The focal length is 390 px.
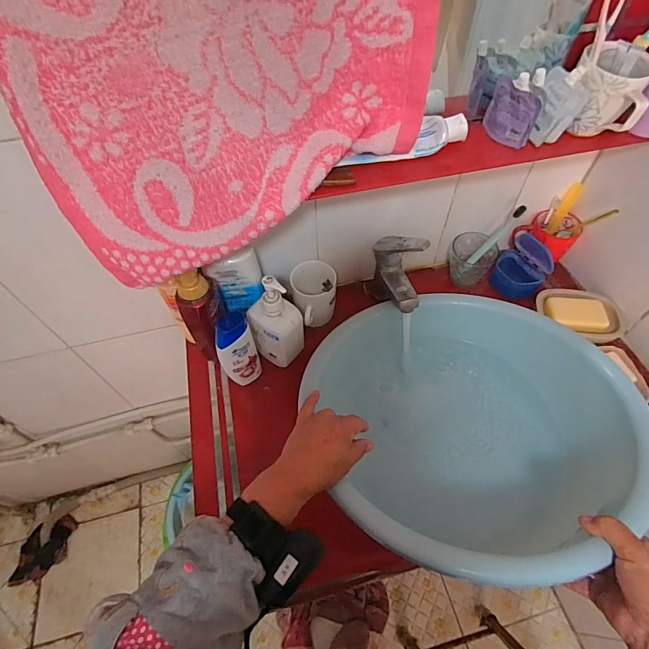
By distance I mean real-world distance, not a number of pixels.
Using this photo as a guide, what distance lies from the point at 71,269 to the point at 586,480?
824 mm

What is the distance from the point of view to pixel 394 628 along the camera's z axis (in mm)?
1087

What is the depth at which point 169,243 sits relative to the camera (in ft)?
1.548

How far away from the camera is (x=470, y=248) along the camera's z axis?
0.789 m

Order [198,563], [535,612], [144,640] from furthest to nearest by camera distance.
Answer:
[535,612]
[198,563]
[144,640]

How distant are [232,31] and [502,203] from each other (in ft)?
1.815

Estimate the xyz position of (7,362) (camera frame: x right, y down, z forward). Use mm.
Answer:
(-593, 71, 728)

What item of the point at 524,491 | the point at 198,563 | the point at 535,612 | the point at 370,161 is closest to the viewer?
the point at 198,563

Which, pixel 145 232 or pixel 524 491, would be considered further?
pixel 524 491

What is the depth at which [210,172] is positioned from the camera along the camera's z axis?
426 mm

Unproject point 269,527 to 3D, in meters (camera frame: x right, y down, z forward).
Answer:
(-0.053, 0.198, 0.380)

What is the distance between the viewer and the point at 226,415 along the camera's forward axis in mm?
656

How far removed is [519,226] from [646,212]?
0.661 feet

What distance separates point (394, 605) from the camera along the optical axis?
1.115 meters

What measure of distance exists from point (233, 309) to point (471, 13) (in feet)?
3.077

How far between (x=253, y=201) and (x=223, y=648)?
43.9cm

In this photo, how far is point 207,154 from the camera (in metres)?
0.414

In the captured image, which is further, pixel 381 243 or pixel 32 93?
pixel 381 243

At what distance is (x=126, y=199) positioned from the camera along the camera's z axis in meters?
0.428

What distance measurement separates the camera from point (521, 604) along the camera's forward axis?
3.641ft

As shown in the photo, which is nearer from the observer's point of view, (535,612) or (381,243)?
(381,243)

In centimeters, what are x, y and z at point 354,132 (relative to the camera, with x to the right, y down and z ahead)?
(3.7, -24.0, 48.0)

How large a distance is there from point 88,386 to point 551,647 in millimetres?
1360
